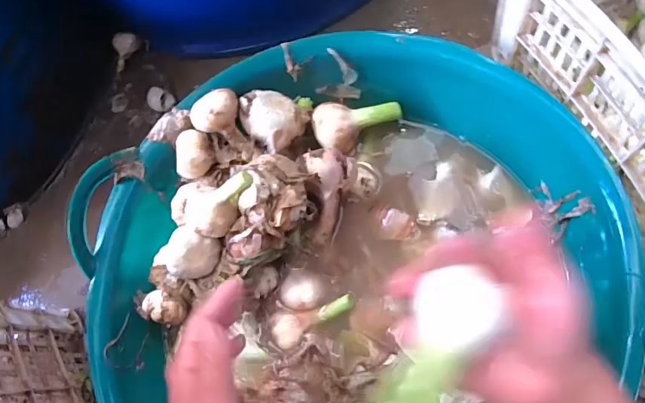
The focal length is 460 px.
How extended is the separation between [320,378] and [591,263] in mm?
303

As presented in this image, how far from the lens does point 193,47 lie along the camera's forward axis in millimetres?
727

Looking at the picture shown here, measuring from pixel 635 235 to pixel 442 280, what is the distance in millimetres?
274

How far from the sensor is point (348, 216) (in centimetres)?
50.0

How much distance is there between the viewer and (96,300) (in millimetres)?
438

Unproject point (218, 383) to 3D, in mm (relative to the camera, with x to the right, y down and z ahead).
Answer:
(-61, 103, 246)

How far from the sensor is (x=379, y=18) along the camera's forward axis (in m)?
0.681

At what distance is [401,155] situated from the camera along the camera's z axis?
51.8 centimetres

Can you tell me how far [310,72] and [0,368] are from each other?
0.499 meters

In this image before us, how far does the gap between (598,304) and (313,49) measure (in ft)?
1.278

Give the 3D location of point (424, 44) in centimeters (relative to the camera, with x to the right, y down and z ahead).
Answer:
(10.4, -16.7, 46.0)

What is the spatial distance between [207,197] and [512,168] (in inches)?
12.77

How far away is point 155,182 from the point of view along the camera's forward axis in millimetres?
486

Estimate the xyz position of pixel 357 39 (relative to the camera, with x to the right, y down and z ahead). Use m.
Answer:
(0.036, -0.174, 0.473)

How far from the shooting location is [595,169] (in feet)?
1.300

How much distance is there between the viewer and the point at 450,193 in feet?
1.639

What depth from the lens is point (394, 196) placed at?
50.3 cm
